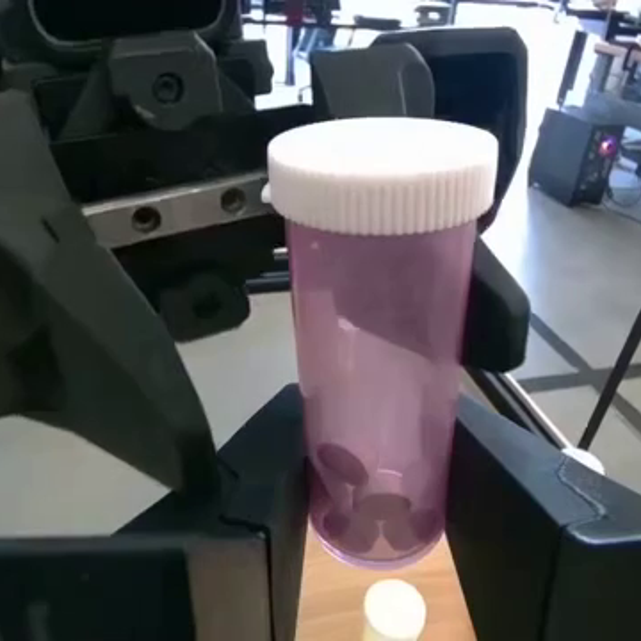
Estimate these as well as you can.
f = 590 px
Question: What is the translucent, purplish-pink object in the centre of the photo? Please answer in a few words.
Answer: A pill bottle

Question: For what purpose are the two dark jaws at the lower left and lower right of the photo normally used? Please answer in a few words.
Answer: Gripping and holding objects

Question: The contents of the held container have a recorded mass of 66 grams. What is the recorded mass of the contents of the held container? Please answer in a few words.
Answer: 66 grams

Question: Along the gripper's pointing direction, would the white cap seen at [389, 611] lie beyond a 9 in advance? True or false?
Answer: false

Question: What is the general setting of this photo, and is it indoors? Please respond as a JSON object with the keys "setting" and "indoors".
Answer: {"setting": "a room with a pale floor and robotic equipment", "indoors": true}

